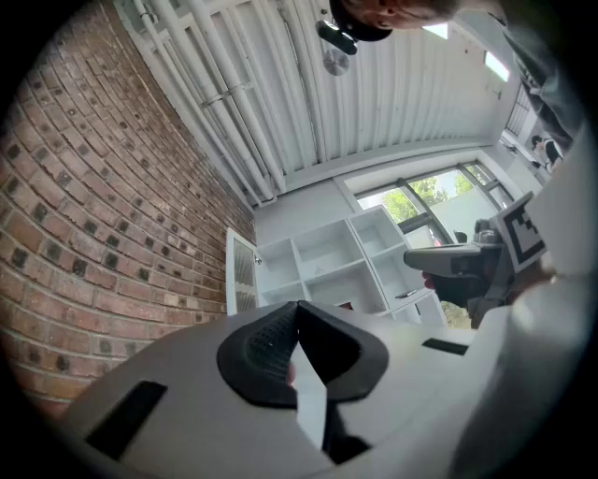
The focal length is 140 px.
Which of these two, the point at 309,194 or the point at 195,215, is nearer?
the point at 195,215

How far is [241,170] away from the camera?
119.7 cm

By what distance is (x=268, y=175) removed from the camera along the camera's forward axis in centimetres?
155.8

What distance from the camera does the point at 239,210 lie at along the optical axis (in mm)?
1242

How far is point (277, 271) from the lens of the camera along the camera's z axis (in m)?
1.111

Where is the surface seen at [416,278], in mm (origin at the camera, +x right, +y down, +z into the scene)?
(778, 281, 754)

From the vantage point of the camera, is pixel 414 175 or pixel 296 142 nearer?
pixel 296 142

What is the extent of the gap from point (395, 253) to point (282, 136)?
144.9 cm

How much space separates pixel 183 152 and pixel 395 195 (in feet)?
7.891

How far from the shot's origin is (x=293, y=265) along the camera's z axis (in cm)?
111.3

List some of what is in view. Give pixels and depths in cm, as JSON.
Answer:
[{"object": "door", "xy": [241, 278], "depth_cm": 69.9}]

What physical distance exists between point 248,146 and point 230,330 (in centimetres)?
153.1

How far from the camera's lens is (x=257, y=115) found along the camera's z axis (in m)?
1.027

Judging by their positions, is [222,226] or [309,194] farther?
[309,194]

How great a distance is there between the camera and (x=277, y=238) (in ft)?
4.606

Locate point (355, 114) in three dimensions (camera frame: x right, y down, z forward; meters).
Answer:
(0.618, -1.317, 1.189)

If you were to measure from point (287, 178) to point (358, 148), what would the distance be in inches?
38.86

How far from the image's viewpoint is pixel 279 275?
109.6 centimetres
